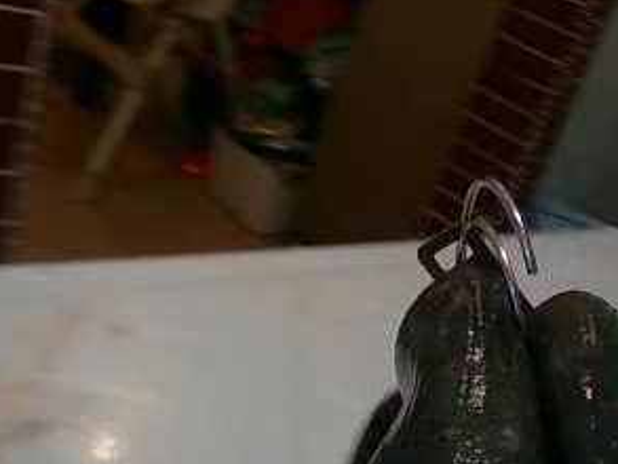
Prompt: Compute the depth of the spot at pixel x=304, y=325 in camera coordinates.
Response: about 47.0 centimetres

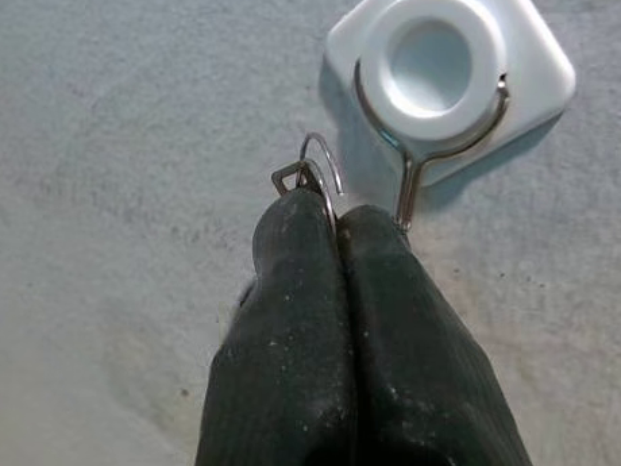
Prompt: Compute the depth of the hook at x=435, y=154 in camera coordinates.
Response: about 10.9 centimetres

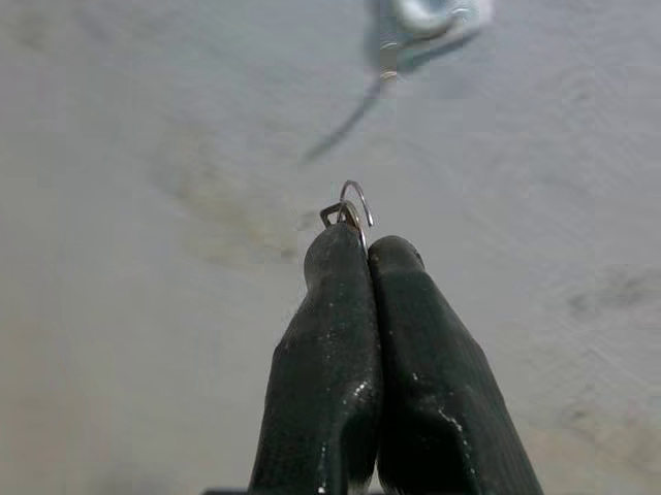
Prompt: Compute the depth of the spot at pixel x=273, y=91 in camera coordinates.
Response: about 26.0 centimetres

